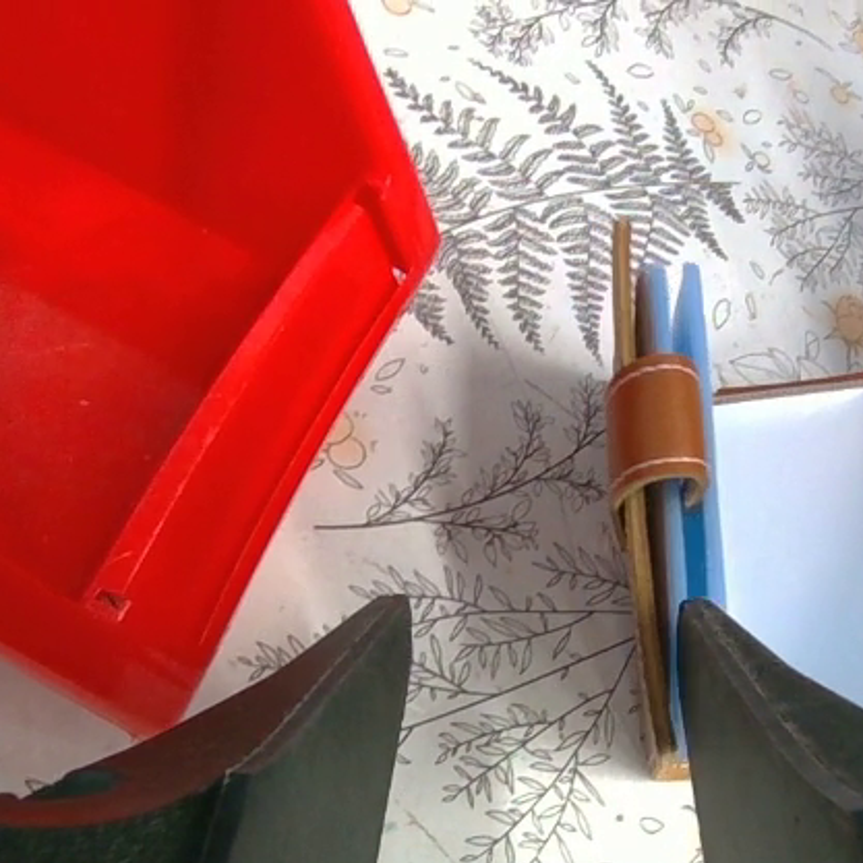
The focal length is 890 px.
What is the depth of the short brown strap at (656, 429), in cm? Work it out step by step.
Physical size: about 1.7 cm
Opposite edges: (609, 432), (702, 427)
Size in pixels = sqrt((702 - 609)^2 + (432 - 427)^2) = 93 px
Distance = focal length * physical size / size in pixels = 890 * 1.7 / 93 = 16.3 cm
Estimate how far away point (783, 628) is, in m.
0.207
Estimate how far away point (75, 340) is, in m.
0.184
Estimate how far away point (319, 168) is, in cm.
17.7
